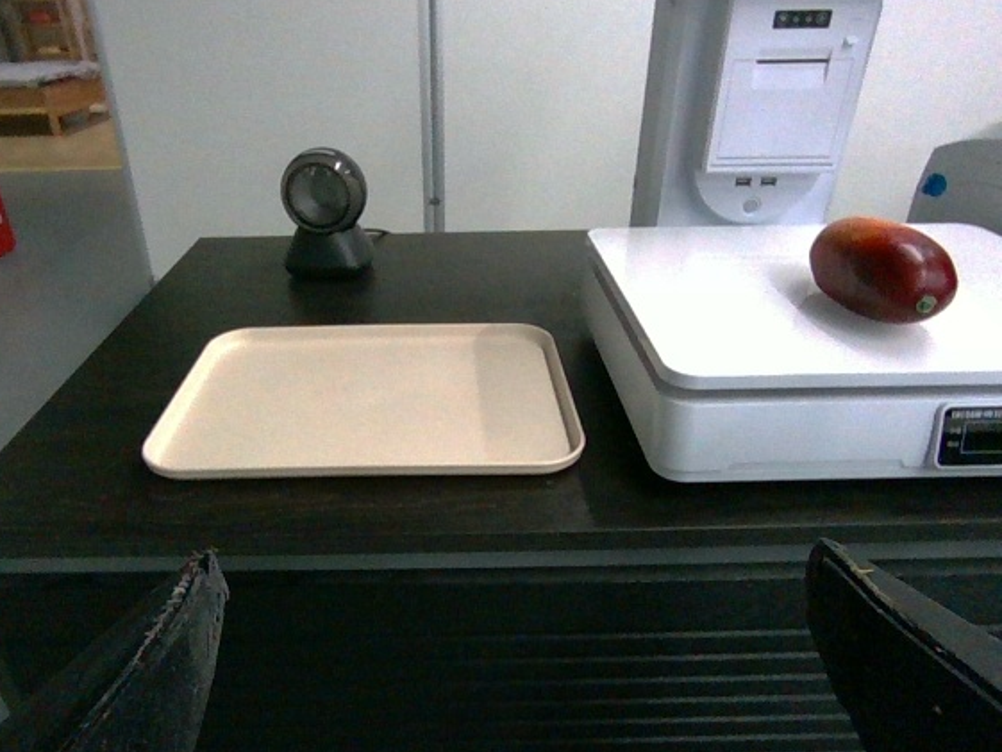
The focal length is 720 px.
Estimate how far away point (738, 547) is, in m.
0.426
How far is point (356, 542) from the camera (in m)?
0.428
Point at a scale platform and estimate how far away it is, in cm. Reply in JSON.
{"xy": [856, 402], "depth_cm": 41.0}
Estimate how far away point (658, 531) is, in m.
0.420
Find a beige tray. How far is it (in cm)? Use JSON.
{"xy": [456, 399], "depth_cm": 55.6}
